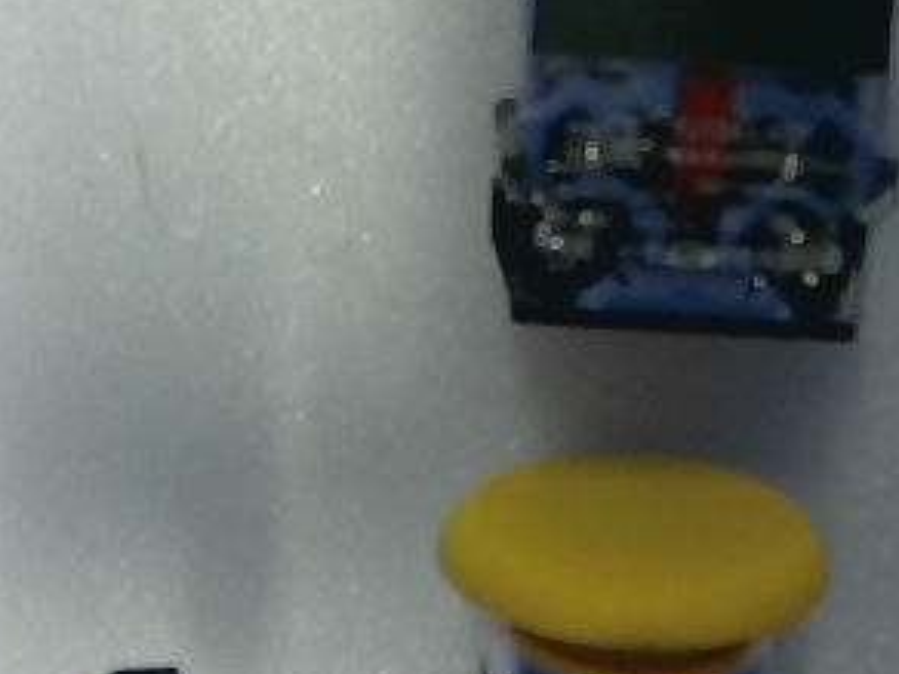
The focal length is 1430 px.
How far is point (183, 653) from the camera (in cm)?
16.6
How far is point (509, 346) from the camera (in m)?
0.162
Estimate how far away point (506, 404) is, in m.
0.163
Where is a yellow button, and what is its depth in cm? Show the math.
Location: (592, 549)
Edges: (441, 553), (823, 553)
Size in the image = 823 - 441 = 382 px
Real size: about 3.9 cm
Depth = focal length * real size / size in the image = 1430 * 3.9 / 382 = 14.6 cm
